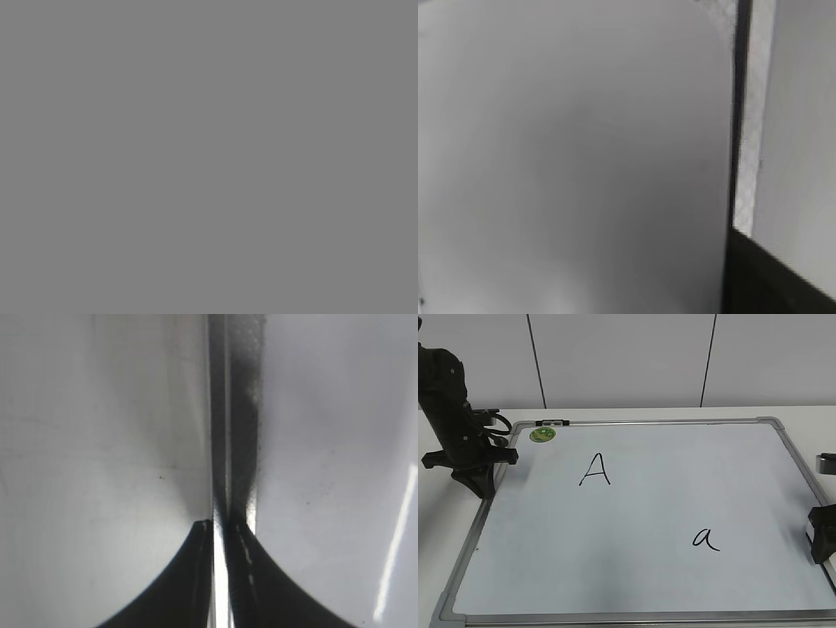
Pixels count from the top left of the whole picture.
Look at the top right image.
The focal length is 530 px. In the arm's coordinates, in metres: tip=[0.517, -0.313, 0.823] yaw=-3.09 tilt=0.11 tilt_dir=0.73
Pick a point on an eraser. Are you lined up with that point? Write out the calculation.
Eraser: at (556, 193)
Where the gripper would land: (554, 264)
Offset right in the picture: about 0.001 m
Offset up in the picture: about 0.028 m
Picture right, in the arm's axes = (cos(yaw), sin(yaw)) = (cos(-3.09), sin(-3.09)) = (-0.999, -0.052)
Picture up, in the arm's axes = (-sin(yaw), cos(yaw)) = (0.052, -0.999)
Move = offset right * picture right + offset up * picture up = 0.001 * (-0.999, -0.052) + 0.028 * (0.052, -0.999) = (0.000, -0.028) m
Goal = tip + move = (0.517, -0.313) + (0.000, -0.028) = (0.517, -0.341) m
Distance to move = sqrt(0.000^2 + (-0.028)^2) = 0.028 m
Lined up (within 0.02 m)? 0.028 >= 0.02, so no
